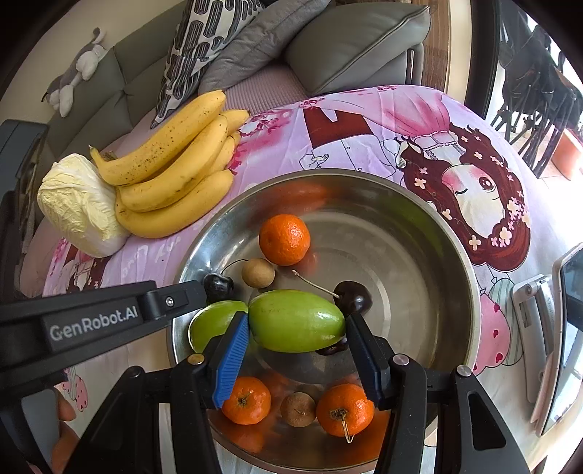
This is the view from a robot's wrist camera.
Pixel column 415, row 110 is 0.0 inches above the work surface.
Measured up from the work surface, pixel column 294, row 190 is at 0.8 inches.
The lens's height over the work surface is 6.4 inches.
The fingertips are 1.4 inches off the work surface.
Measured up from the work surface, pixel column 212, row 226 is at 1.2 inches.
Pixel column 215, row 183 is 0.7 inches above the work surface.
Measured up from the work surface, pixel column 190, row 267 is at 1.1 inches.
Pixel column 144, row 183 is 2.6 inches above the work surface.
